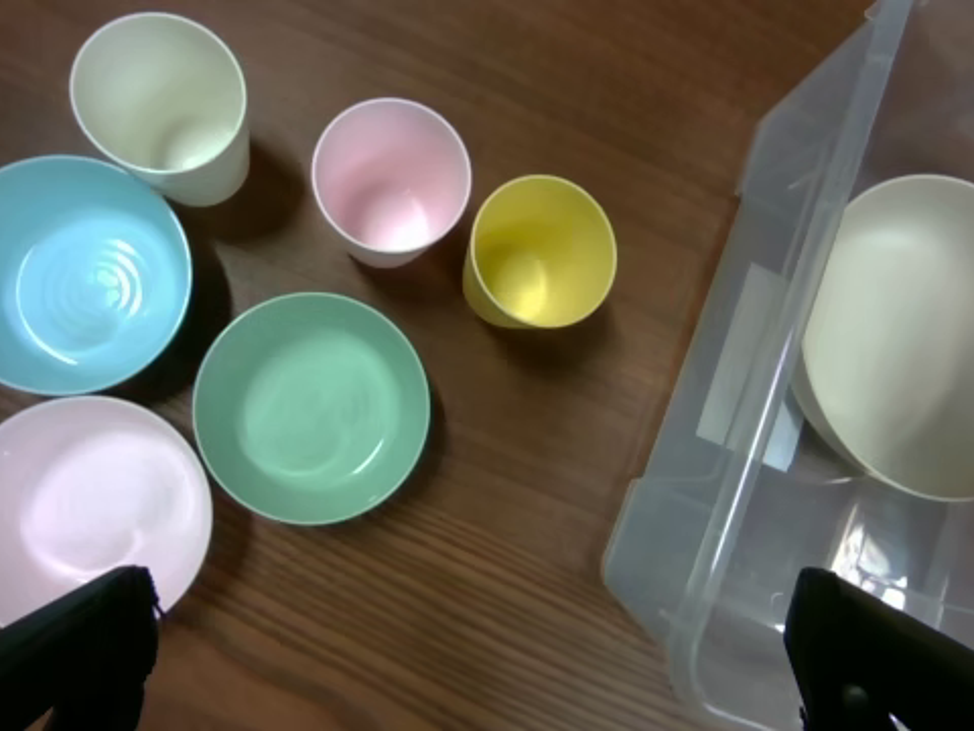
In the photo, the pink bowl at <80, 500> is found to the left of the gripper.
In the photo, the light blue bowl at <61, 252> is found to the left of the gripper.
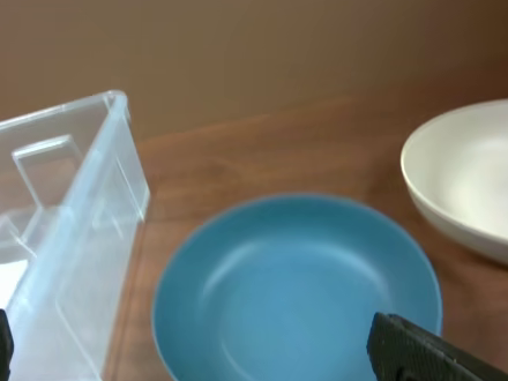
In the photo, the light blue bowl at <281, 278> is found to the right of the gripper.
